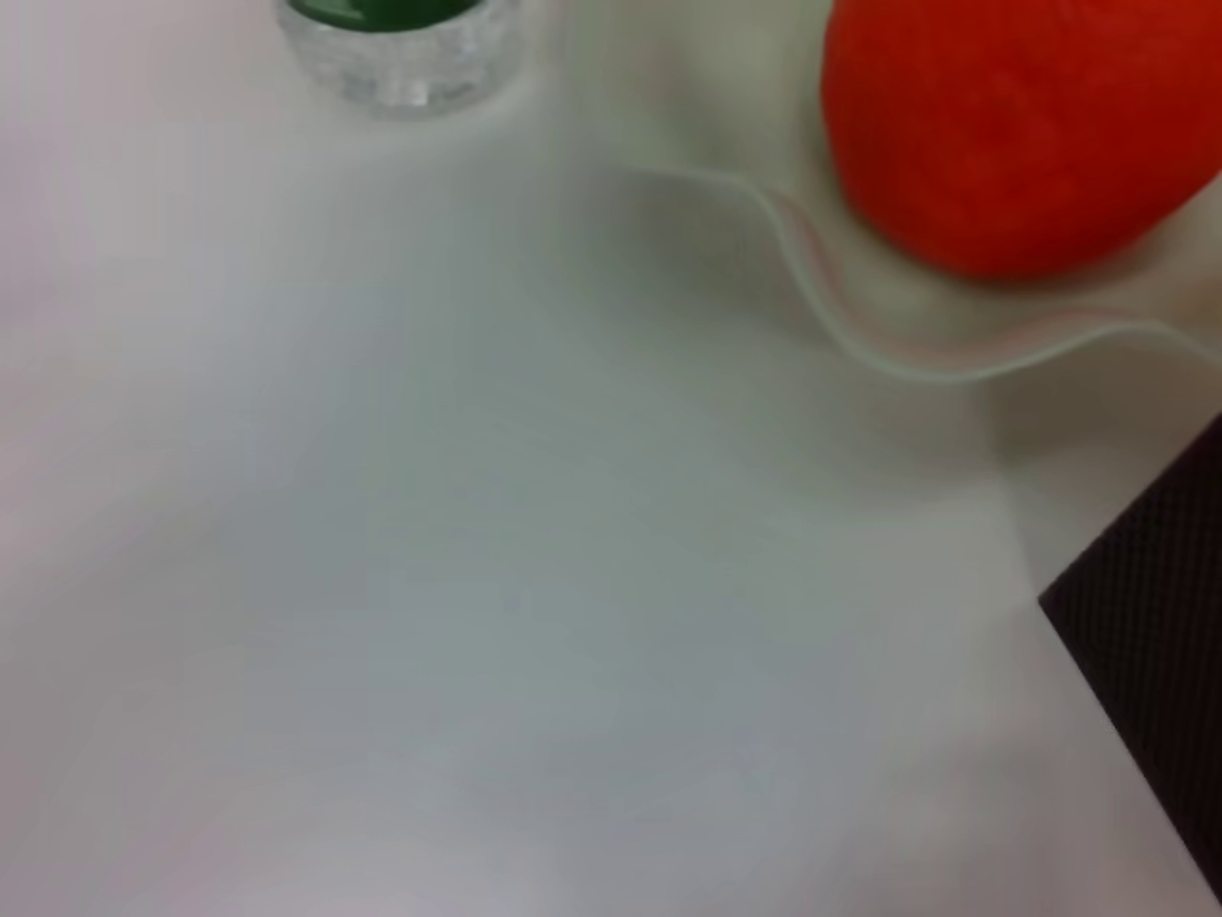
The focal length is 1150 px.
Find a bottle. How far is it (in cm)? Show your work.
Position in the image: (405, 58)
Endpoints: (298, 59), (516, 59)
Size in the image = 516 - 298 = 218 px
Real size: about 5.3 cm
Depth = focal length * real size / size in the image = 1150 * 5.3 / 218 = 28.0 cm
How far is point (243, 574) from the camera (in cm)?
23.5
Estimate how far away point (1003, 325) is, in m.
0.261
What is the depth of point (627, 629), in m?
0.230
